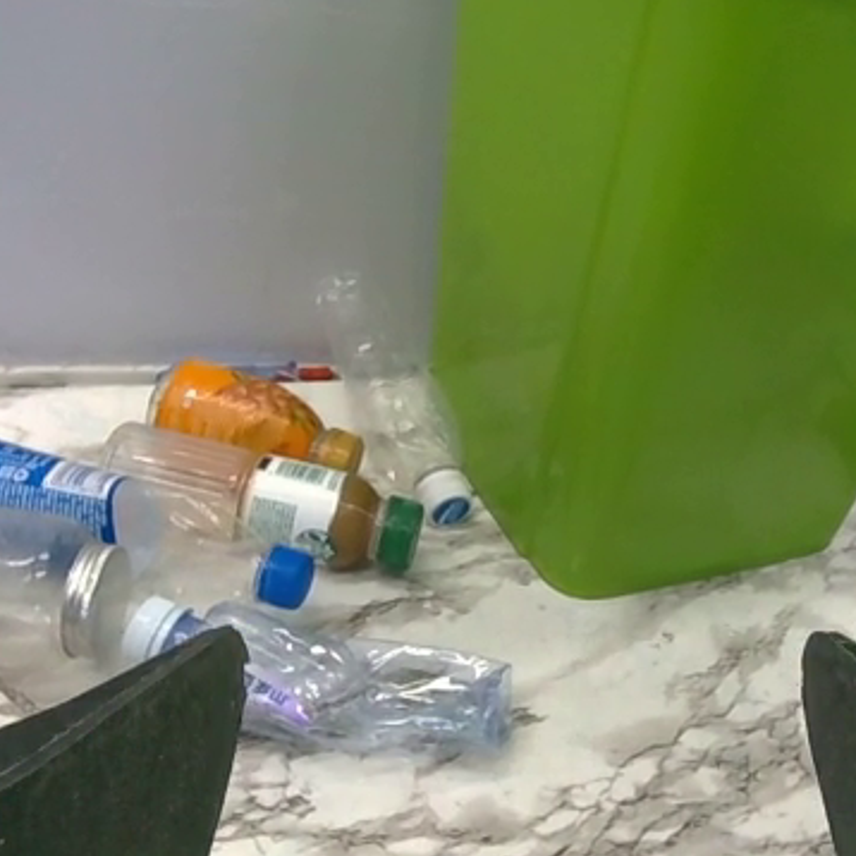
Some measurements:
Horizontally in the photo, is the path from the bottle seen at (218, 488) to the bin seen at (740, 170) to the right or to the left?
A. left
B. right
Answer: B. right
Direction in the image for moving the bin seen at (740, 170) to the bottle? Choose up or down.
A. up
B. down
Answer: B. down
